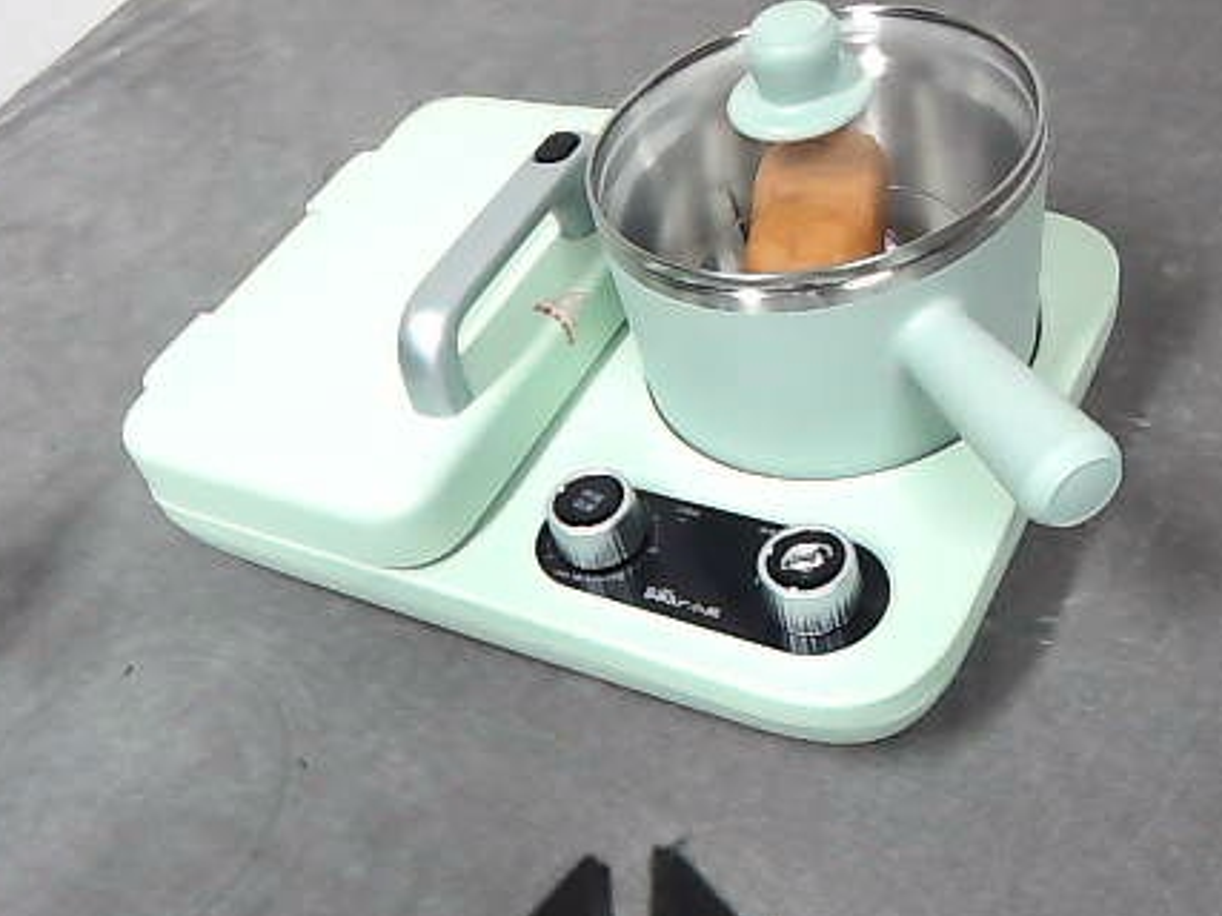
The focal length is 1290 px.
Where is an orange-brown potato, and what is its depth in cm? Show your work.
Pixel: (819, 190)
Edge pixels: (754, 200), (885, 200)
Size in pixels = 885 - 754 = 131 px
Physical size ≈ 4.5 cm
Distance from the camera = focal length × physical size / size in pixels = 1290 × 4.5 / 131 = 44.3 cm
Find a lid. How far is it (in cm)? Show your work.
Pixel: (940, 90)
Edge pixels: (596, 216), (1037, 83)
Size in pixels = √((1037 - 596)² + (216 - 83)²) = 461 px
Physical size ≈ 15.5 cm
Distance from the camera = focal length × physical size / size in pixels = 1290 × 15.5 / 461 = 43.4 cm
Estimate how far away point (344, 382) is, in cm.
51.7
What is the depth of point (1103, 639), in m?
0.466
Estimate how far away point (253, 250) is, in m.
0.759
